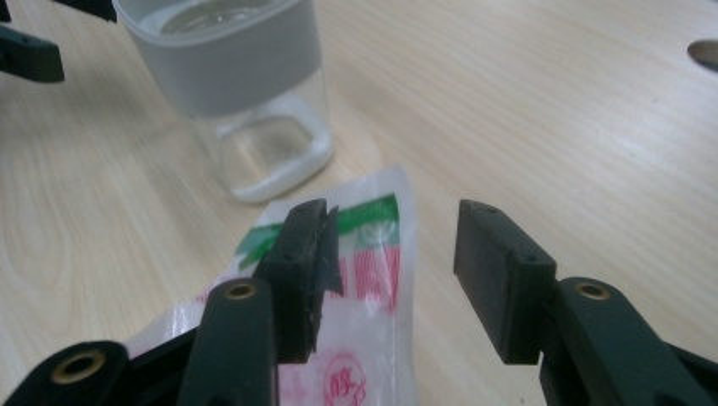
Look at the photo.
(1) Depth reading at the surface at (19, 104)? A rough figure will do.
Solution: 280 mm
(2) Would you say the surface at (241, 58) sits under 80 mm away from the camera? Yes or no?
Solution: no
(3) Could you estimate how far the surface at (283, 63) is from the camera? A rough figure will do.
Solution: 155 mm
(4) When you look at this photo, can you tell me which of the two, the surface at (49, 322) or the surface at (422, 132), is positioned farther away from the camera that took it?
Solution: the surface at (422, 132)
